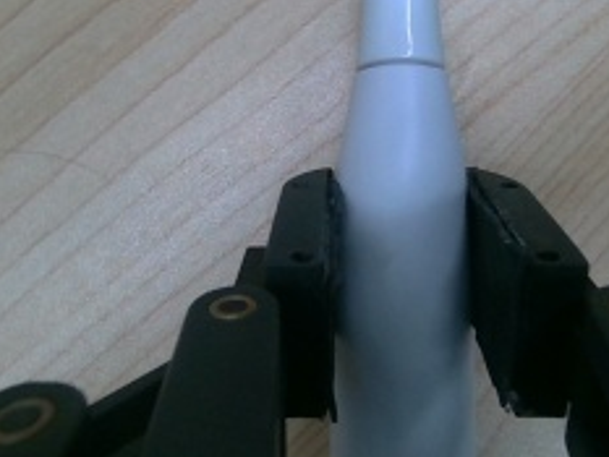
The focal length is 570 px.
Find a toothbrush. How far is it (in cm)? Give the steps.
Pixel: (403, 429)
Edge pixels: (341, 185), (463, 185)
Span in the image = 463 - 341 = 122 px
Actual span ≈ 1.9 cm
Distance = focal length · actual span / span in the image = 570 · 1.9 / 122 = 8.9 cm
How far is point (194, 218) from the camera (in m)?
0.113
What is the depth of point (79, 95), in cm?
11.4
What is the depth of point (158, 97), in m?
0.114
